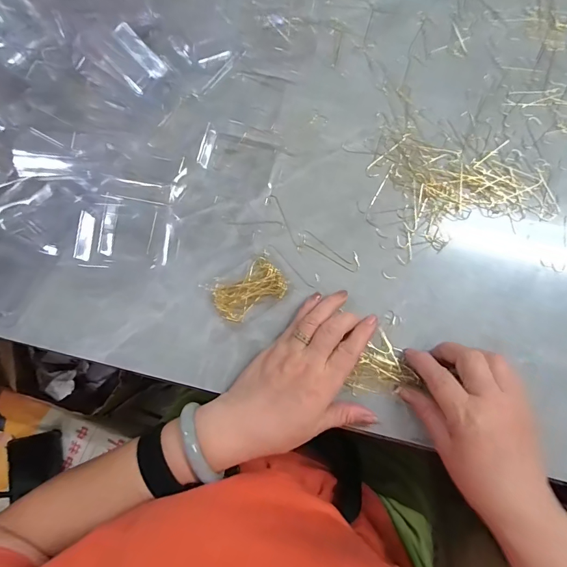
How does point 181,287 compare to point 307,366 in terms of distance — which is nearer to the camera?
point 307,366

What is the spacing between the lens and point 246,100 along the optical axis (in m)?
0.411

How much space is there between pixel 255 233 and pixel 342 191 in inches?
4.03

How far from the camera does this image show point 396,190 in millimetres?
390

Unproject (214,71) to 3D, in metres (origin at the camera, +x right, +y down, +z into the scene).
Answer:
(-0.076, -0.236, 0.413)

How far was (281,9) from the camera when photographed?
43.2 cm

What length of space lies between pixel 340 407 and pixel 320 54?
380 millimetres

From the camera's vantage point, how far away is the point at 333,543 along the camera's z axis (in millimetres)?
297

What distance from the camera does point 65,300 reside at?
1.216 feet

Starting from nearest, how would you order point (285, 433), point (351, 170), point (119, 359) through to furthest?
point (285, 433)
point (119, 359)
point (351, 170)

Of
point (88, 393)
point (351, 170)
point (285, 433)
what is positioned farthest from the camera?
point (88, 393)

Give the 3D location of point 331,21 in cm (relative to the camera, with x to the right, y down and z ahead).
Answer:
(5.6, -30.8, 43.2)

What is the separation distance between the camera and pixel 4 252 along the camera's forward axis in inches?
14.70

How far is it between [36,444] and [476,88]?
788mm

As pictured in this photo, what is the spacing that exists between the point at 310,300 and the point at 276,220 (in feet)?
0.300

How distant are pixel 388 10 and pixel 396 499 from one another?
599 millimetres

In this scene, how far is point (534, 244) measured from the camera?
385mm

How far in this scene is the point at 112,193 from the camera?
1.219ft

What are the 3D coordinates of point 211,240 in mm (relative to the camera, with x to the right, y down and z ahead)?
(-72, -44, 378)

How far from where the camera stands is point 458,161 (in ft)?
1.290

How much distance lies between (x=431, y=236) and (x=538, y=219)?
116 millimetres

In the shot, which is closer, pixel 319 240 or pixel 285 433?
pixel 285 433

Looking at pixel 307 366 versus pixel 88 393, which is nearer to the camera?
pixel 307 366
